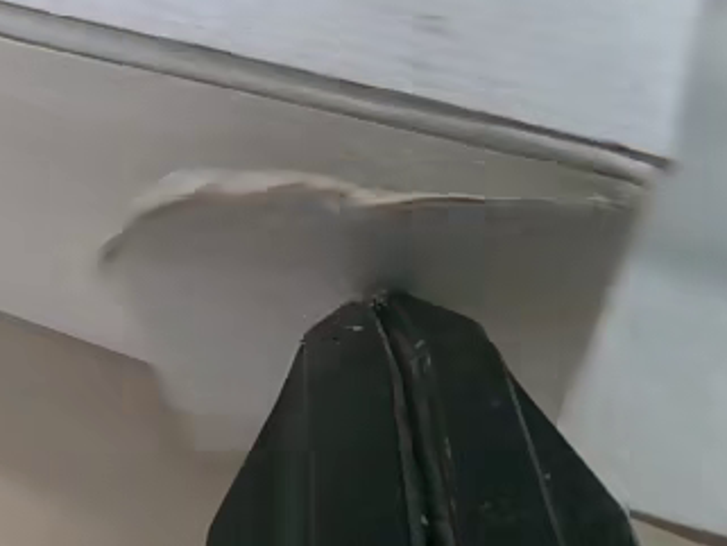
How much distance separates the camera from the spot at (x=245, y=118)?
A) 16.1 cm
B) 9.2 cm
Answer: B
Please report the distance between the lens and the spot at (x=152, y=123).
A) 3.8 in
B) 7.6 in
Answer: A
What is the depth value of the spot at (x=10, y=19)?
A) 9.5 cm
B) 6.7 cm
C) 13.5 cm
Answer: A
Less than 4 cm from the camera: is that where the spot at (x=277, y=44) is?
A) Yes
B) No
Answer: B
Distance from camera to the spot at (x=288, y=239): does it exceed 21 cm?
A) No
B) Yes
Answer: A
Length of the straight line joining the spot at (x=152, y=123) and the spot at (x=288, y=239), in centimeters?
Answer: 1.9 cm
